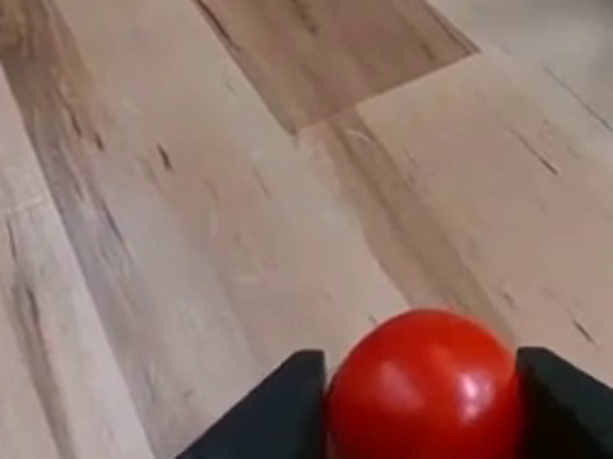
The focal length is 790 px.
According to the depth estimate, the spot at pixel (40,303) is 0.134 meters from the camera.
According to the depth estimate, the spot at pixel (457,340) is 0.096 meters from the camera.
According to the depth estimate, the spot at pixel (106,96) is 0.167 meters from the camera.
